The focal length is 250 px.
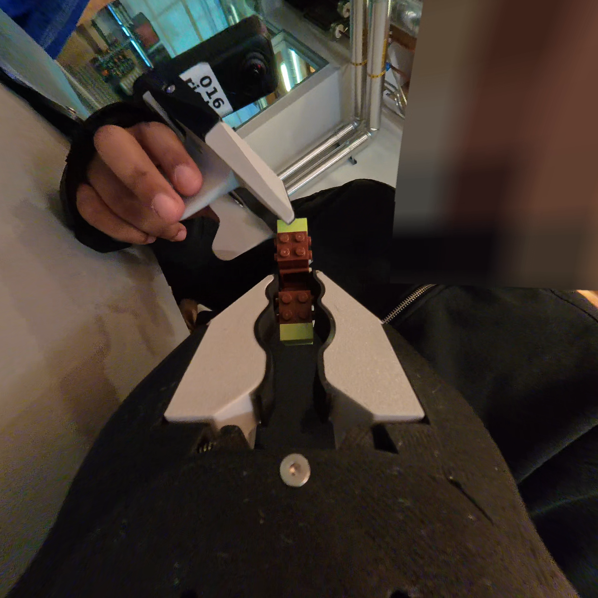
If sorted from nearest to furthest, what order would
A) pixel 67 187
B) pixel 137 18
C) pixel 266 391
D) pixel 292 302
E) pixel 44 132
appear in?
pixel 266 391
pixel 292 302
pixel 67 187
pixel 44 132
pixel 137 18

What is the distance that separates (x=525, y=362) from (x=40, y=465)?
313mm

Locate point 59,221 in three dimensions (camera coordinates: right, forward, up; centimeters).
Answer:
(-16.5, 17.3, 5.3)

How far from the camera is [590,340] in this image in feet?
0.683

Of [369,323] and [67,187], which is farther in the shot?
[67,187]

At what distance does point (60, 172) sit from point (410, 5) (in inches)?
116.94

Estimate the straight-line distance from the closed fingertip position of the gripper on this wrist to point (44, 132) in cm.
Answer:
27.9

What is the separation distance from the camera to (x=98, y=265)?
0.598 feet

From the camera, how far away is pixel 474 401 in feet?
0.718

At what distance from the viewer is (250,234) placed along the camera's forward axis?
0.625ft

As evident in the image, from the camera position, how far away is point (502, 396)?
0.697ft

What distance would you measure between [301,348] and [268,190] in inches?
6.86

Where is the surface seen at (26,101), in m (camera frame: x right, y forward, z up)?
(-0.254, 0.234, 0.184)

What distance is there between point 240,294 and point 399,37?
336.9 centimetres

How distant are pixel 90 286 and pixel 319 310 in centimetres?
15.5

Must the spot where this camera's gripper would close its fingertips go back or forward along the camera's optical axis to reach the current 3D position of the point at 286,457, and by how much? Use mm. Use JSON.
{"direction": "back", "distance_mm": 101}

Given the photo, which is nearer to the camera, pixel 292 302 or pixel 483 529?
pixel 483 529

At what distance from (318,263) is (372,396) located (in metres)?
0.253

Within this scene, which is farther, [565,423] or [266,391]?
[565,423]

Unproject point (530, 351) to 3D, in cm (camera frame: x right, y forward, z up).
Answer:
(20.1, 21.8, -4.6)

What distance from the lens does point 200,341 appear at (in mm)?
86

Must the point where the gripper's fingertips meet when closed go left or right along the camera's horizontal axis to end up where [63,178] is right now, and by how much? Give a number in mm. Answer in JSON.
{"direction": "left", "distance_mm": 164}

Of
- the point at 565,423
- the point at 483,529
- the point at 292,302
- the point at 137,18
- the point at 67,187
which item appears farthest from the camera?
the point at 137,18

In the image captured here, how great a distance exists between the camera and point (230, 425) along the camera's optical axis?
61 millimetres

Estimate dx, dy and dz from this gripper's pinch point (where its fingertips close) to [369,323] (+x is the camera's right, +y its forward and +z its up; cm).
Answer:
(2.7, -5.7, -2.4)

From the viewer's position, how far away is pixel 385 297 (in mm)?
276

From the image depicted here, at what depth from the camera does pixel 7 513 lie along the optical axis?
0.075 metres
